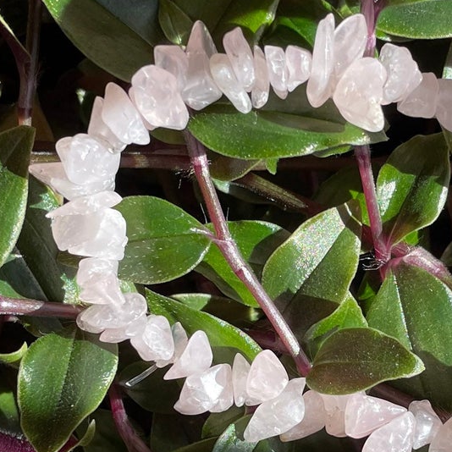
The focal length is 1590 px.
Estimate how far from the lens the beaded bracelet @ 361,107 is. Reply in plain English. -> The depth of the beaded bracelet @ 361,107 is 17.4 centimeters.
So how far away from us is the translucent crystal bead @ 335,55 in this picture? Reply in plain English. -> The picture puts the translucent crystal bead @ 335,55 at a depth of 17.5 centimeters.
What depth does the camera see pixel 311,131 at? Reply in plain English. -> The range from the camera to pixel 311,131 is 17.8 centimeters.
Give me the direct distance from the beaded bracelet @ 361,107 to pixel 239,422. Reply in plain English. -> The segment joining the beaded bracelet @ 361,107 and pixel 239,422 has a length of 4.1 centimeters.
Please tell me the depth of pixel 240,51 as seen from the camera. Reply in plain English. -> Along the camera's viewing axis, pixel 240,51 is 17.5 centimeters out.
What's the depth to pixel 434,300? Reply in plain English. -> Pixel 434,300 sits 18.5 centimeters from the camera.
